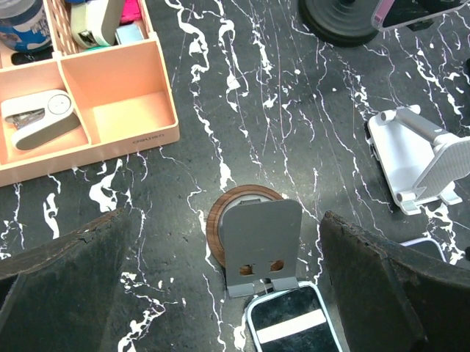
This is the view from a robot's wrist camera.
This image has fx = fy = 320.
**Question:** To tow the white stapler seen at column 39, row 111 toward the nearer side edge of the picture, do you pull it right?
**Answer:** No.

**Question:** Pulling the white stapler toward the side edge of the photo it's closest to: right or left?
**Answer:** Left.

